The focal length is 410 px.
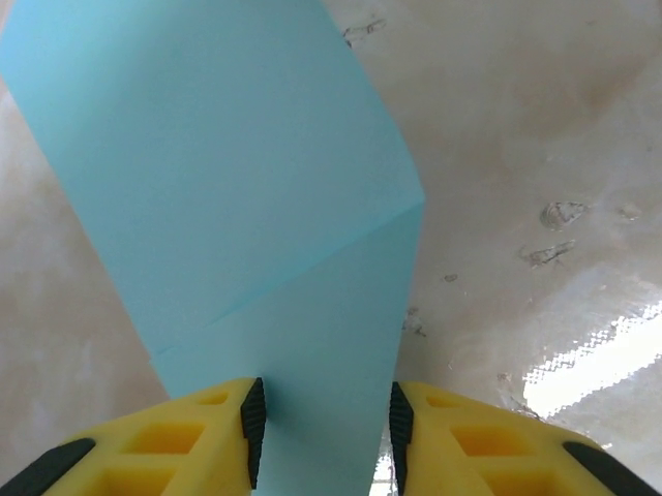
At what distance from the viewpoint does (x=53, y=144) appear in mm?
134

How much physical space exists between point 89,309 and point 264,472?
0.253 ft

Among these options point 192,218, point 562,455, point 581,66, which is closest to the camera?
point 562,455

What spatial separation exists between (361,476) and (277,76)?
0.11m

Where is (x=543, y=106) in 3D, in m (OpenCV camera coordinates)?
(0.054, -0.036, 0.100)

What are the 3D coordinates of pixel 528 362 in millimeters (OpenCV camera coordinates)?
(52, 28, 103)

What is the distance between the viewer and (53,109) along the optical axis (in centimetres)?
13.2

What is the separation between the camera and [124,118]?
124 mm

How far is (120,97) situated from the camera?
0.12 meters

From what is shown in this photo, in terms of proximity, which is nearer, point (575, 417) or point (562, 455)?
point (562, 455)

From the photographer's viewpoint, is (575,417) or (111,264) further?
(111,264)

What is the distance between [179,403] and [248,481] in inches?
0.80

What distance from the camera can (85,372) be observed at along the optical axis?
5.31 inches

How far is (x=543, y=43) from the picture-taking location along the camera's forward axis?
9.9 cm

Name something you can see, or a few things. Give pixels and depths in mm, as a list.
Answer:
- sheet (239, 176): 116 mm

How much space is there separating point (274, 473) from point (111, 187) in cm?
10.0

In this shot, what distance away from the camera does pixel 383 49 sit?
0.11 m

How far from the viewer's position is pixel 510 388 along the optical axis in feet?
0.34
